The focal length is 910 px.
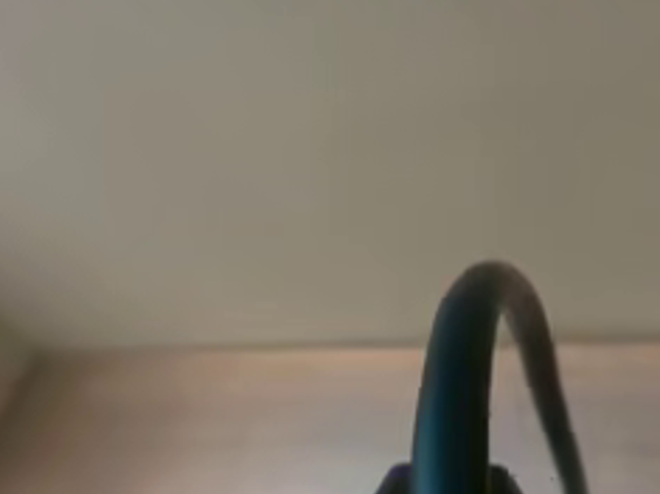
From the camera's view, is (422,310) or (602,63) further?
(422,310)

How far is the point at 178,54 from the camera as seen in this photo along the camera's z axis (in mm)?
627

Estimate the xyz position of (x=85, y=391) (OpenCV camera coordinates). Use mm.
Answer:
(-271, 162, 1101)

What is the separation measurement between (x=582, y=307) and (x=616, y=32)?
281mm

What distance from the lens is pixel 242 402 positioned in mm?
930

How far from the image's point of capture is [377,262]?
0.752 metres

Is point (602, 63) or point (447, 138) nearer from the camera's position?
point (602, 63)

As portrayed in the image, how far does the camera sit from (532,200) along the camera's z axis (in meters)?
0.613

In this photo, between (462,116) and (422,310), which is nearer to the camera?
(462,116)

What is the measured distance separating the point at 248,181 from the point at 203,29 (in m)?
0.156

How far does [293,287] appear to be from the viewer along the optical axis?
841mm

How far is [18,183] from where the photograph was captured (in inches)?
34.15

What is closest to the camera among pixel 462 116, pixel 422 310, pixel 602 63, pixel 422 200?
pixel 602 63

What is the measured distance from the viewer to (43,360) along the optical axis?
1.196 m

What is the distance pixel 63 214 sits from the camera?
2.912ft

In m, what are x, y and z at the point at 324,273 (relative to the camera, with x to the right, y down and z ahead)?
(-0.001, 0.022, 0.800)

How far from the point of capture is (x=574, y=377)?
0.714 meters

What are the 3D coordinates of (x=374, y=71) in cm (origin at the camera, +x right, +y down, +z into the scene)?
(3.0, -11.0, 56.7)

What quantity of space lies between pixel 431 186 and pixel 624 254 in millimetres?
145

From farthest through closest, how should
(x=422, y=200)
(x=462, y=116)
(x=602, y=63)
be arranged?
(x=422, y=200) > (x=462, y=116) > (x=602, y=63)

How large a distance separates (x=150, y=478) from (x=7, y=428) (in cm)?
29.0

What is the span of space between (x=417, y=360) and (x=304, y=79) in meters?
0.327

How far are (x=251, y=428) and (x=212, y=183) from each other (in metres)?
0.271
